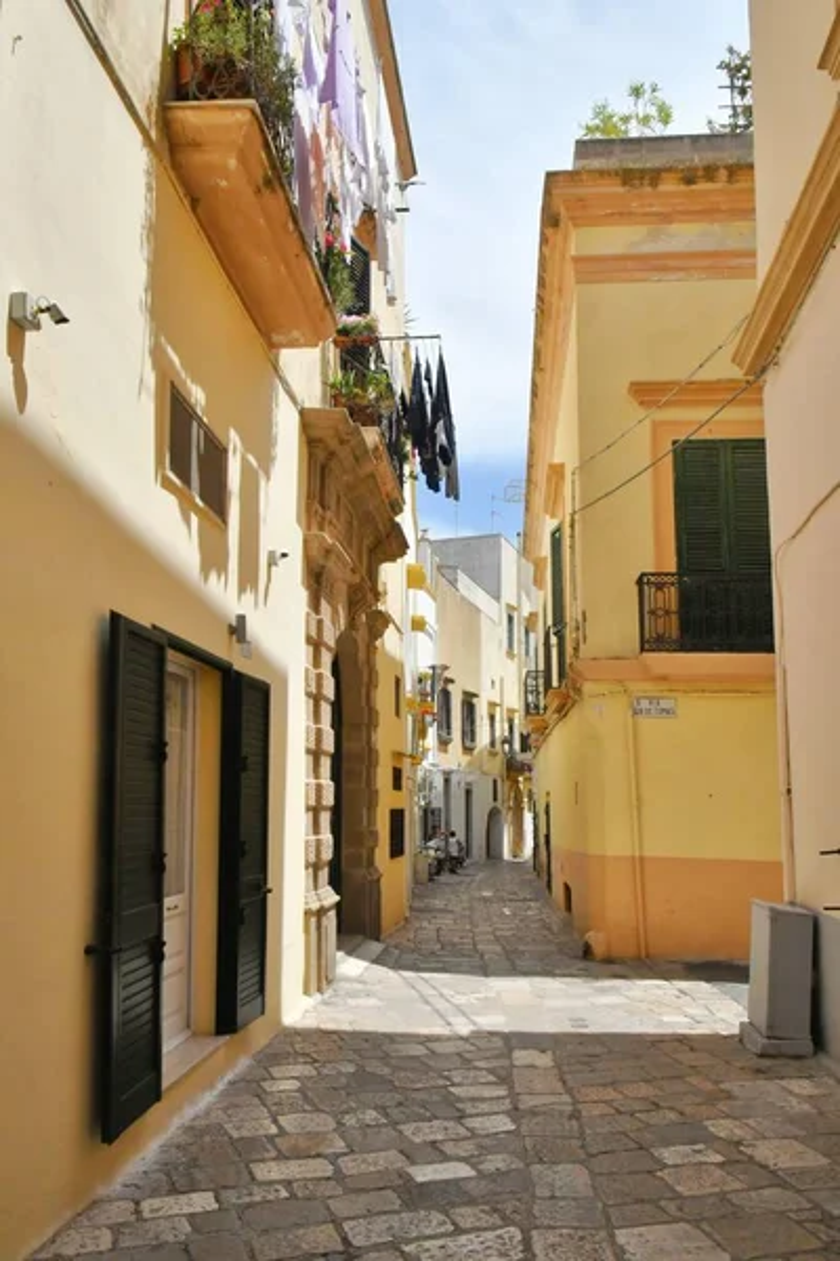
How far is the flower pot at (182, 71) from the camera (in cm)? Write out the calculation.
Opposite edges: (183, 43), (184, 100)
Actual size ≈ 27.9 cm
Apparent size = sqrt((184 - 183)^2 + (100 - 43)^2) = 57 px
Focal length ≈ 1170 px
Depth = focal length * actual size / apparent size = 1170 * 27.9 / 57 = 572.7 cm
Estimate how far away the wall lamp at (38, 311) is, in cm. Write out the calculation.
Opposite edges: (8, 317), (69, 318)
Actual size ≈ 20.2 cm
Apparent size = sqrt((69 - 8)^2 + (318 - 317)^2) = 61 px
Depth = focal length * actual size / apparent size = 1170 * 20.2 / 61 = 387.4 cm
